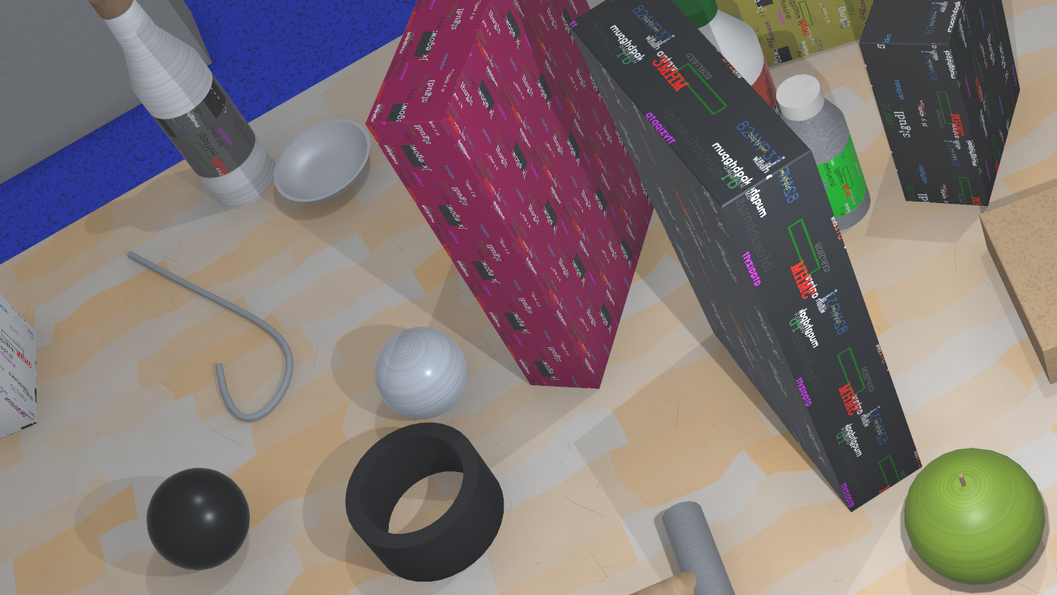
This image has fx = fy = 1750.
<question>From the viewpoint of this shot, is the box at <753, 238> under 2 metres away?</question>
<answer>Yes</answer>
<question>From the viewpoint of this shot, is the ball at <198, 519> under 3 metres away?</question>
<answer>Yes</answer>
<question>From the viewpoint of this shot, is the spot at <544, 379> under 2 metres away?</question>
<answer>Yes</answer>
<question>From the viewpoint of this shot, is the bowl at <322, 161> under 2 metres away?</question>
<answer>Yes</answer>
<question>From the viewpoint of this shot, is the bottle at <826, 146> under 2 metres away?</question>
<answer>Yes</answer>
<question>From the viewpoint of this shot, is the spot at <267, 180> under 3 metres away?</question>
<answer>Yes</answer>
